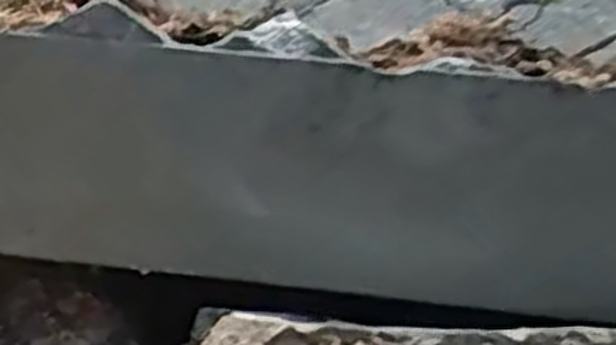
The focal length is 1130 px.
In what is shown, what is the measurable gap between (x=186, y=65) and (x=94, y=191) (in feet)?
0.272

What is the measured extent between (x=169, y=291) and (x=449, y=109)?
0.175 m

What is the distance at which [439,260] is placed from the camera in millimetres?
600

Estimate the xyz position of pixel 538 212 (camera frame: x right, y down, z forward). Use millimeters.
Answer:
(119, 21, 600)

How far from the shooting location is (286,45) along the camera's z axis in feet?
1.972

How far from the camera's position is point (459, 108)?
58.5cm

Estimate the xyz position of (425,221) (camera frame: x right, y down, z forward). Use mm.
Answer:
(62, 26, 603)

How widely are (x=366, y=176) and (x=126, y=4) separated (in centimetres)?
15.6

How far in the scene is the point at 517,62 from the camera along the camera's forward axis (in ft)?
2.005

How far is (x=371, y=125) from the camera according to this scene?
0.585m

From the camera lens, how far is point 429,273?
59.8 centimetres

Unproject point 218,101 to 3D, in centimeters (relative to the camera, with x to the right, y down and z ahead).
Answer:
(-4.7, -3.8, 59.6)

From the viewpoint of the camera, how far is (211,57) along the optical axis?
590 millimetres

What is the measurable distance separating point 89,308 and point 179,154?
103 mm

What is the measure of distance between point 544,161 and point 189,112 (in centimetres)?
18.4

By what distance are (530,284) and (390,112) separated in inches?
4.76

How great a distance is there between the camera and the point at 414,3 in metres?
1.104

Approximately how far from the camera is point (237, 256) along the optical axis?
59.5 cm
